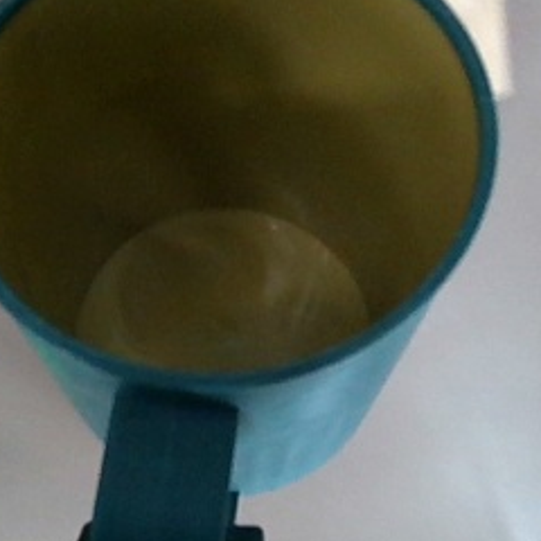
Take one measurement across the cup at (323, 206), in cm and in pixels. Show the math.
Real span ≈ 6.9 cm
Edge pixels: (21, 324), (495, 139)
Apparent span = √((495 − 21)² + (324 − 139)²) = 509 px
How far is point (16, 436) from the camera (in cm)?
80.3
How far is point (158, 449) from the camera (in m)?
0.112
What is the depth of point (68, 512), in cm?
94.9
